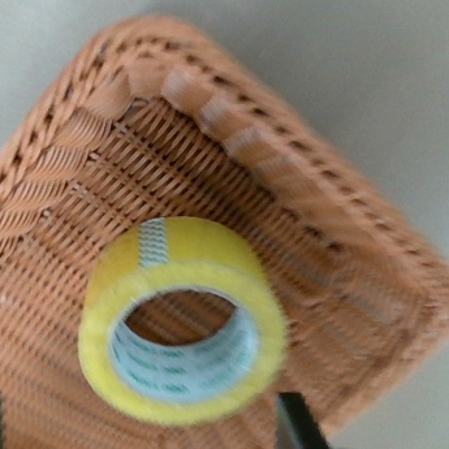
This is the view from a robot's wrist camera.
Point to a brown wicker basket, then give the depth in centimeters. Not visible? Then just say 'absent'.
(x=13, y=275), 30 centimetres
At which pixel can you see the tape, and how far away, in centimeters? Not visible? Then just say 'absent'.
(x=184, y=323), 33 centimetres
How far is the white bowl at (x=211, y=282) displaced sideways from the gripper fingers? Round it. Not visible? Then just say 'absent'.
absent
